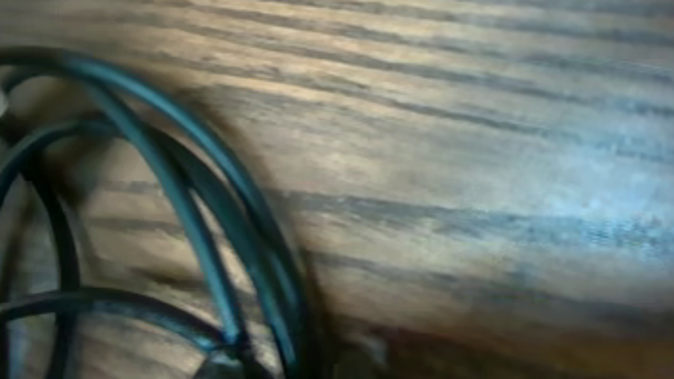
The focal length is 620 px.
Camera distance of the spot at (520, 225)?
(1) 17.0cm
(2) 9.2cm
2

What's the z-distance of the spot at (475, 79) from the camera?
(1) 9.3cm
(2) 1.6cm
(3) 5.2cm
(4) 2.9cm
1

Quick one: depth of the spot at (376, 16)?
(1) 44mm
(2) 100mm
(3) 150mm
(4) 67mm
2

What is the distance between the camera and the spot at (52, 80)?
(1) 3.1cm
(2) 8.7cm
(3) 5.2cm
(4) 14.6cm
4

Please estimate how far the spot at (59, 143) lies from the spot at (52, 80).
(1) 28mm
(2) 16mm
2

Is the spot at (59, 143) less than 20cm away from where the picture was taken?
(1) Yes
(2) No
1

